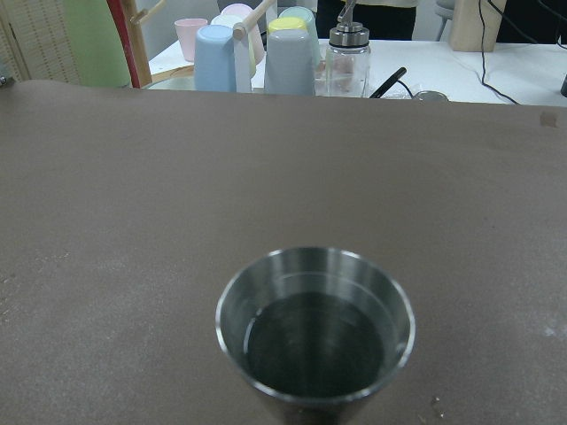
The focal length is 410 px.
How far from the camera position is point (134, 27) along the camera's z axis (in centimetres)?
72.6

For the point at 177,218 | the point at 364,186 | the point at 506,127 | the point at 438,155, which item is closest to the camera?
the point at 177,218

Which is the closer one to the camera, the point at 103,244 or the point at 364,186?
the point at 103,244

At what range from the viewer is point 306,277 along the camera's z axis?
11.8cm

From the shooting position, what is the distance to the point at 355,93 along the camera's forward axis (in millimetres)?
557

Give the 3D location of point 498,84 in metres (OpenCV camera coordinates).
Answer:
(0.430, -0.262, 0.825)

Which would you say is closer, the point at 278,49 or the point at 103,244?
the point at 103,244

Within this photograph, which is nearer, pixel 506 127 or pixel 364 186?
pixel 364 186

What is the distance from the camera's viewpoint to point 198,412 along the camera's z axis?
0.646 feet

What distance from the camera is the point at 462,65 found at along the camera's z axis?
36.11 inches

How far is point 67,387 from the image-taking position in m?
0.21

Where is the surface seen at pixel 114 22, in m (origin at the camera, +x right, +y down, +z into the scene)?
(-0.239, -0.271, 0.579)

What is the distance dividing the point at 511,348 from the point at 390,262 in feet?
0.28

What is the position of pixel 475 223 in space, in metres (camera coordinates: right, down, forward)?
(0.143, 0.006, 0.308)

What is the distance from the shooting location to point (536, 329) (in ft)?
0.76

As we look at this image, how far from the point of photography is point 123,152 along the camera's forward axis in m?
0.41

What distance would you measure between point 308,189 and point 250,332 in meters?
0.24

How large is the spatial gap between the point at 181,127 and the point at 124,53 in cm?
24.4

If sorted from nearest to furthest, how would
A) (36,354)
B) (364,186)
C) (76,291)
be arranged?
(36,354) → (76,291) → (364,186)

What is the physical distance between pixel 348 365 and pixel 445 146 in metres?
0.34

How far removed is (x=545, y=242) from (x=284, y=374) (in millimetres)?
252

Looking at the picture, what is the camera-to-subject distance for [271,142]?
1.367ft

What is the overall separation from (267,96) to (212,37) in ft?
0.36
